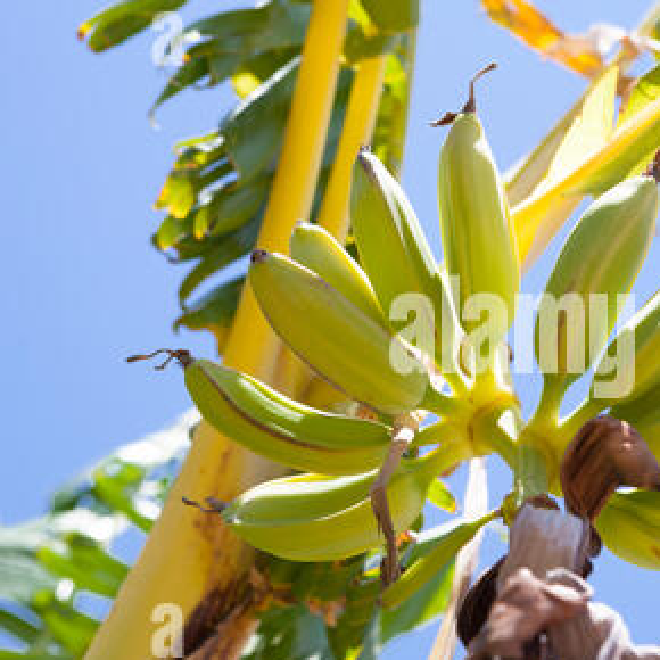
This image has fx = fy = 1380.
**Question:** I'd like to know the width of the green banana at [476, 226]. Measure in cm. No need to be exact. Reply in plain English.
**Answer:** In reality, the green banana at [476, 226] is 3 cm wide.

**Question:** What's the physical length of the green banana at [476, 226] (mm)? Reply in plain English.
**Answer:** Measured end to end, the green banana at [476, 226] is approximately 144 mm.

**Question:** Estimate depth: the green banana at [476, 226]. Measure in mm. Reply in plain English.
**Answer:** Along the camera's viewing axis, the green banana at [476, 226] is 688 mm out.

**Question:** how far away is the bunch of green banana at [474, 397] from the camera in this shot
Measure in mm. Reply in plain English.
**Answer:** The bunch of green banana at [474, 397] is at a depth of 672 mm.

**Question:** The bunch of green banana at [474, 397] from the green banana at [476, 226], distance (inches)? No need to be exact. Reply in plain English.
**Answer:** The direct distance between the bunch of green banana at [474, 397] and the green banana at [476, 226] works out to 3 in.

